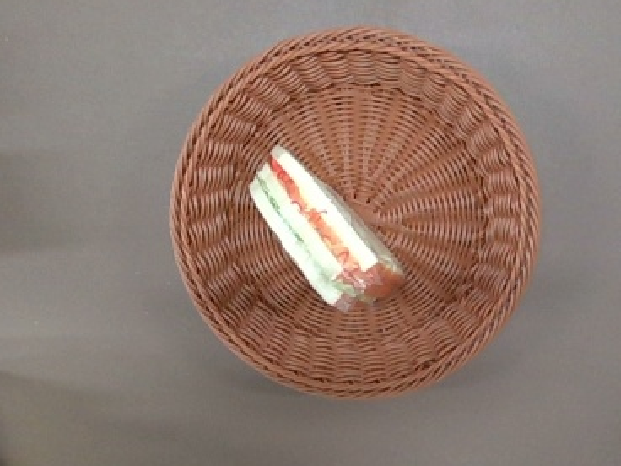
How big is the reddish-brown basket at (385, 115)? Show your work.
Real size ≈ 28.9 cm
Opposite edges: (226, 82), (486, 342)
Size in pixels = √((486 − 226)² + (342 − 82)²) = 368 px
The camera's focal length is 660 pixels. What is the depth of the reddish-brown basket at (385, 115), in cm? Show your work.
Distance = focal length × real size ÷ size in pixels = 660 × 28.9 ÷ 368 = 51.8 cm
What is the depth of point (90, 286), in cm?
59.3
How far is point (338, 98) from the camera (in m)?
0.54
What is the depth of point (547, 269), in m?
0.58
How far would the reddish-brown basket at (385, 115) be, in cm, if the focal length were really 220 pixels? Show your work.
Distance = focal length × real size ÷ size in pixels = 220 × 28.9 ÷ 368 = 17.3 cm
